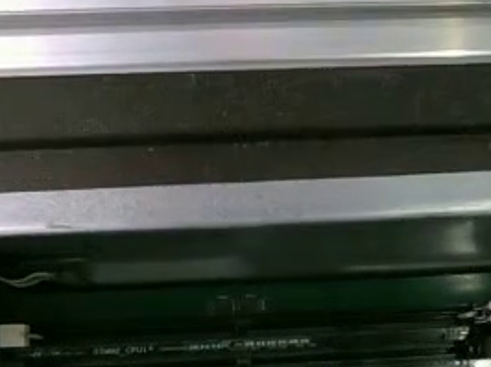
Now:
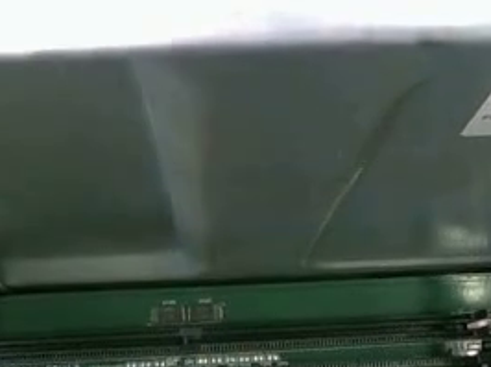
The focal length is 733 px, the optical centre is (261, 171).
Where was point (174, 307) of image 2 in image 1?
[227, 300]
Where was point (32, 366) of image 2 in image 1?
[115, 347]
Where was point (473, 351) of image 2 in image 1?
[462, 336]
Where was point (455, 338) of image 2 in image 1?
[447, 326]
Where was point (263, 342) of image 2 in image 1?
[297, 328]
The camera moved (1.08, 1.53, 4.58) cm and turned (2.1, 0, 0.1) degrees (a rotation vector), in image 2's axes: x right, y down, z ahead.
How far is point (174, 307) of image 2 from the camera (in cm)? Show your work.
Match in image 1: (227, 300)
Lens distortion: small
With the camera's turn undone = (227, 300) rotated by (-2.1, 0, -0.1) degrees = (227, 328)
Shift in x = 227 - 174 = 53 px
Pixels from centre = 227 - 261 = -34 px
Depth = (focal length * move right - pixels from centre * move ahead) / shift = (733 * 1.08 - (-34) * 4.58) / 53 = (791.64 - (-155.72)) / 53 = 947.36 / 53 = 17.9 cm
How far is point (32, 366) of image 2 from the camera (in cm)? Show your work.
Match in image 1: (115, 347)
Lens distortion: small
With the camera's turn undone = (115, 347) rotated by (-2.1, 0, -0.1) degrees = (114, 376)
Shift in x = 114 - 32 = 82 px
Pixels from centre = 114 - 261 = -147 px
Depth = (focal length * move right - pixels from centre * move ahead) / shift = (733 * 1.08 - (-147) * 4.58) / 82 = (791.64 - (-673.26)) / 82 = 1464.9 / 82 = 17.9 cm
